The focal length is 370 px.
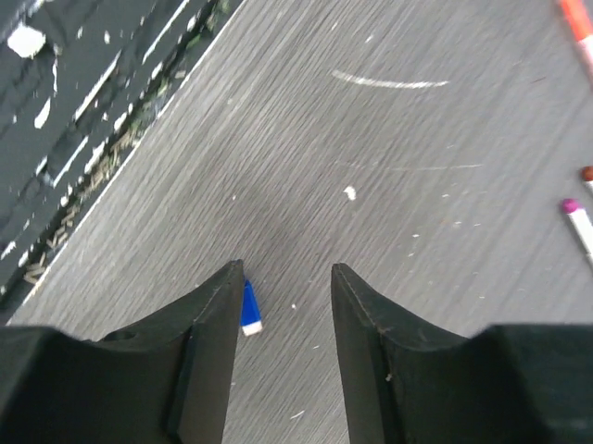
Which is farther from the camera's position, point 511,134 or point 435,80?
point 511,134

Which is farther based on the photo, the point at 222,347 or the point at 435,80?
the point at 435,80

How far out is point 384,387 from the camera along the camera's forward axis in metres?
0.066

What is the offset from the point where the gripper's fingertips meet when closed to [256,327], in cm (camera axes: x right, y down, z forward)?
(-1.8, 4.2, 6.3)

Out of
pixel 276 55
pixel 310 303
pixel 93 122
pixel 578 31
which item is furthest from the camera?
pixel 578 31

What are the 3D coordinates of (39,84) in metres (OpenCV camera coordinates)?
(-0.122, -0.068, 0.173)

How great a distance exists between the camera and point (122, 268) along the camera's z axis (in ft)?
0.648

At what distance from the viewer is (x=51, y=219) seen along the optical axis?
7.25 inches

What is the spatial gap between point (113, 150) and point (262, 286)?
0.367 ft

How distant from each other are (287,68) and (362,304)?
15.7 cm

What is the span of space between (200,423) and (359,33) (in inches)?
8.49

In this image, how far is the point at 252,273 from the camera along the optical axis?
0.218 m

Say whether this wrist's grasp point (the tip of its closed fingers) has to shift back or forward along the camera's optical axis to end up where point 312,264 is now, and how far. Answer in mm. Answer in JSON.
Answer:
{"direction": "forward", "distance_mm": 79}

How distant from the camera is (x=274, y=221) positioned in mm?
217

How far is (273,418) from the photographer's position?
9.33 inches

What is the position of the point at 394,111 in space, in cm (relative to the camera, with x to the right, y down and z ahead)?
(6.4, -7.2, 22.8)

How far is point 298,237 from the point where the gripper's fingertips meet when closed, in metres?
0.074

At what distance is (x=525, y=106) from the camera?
255 mm

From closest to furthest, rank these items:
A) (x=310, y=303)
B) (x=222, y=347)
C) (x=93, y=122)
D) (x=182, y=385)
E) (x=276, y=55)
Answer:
(x=182, y=385) → (x=222, y=347) → (x=93, y=122) → (x=276, y=55) → (x=310, y=303)

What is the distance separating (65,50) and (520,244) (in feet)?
1.034

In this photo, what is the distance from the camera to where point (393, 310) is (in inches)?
3.68

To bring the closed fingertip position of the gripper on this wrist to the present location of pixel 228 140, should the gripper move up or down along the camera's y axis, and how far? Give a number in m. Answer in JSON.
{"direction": "up", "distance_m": 0.066}

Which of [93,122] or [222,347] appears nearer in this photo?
[222,347]

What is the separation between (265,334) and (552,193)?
238 millimetres

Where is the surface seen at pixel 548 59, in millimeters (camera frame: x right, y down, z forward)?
(181, -118, 254)

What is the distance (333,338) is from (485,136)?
0.567 feet

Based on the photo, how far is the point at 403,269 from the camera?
0.811 ft
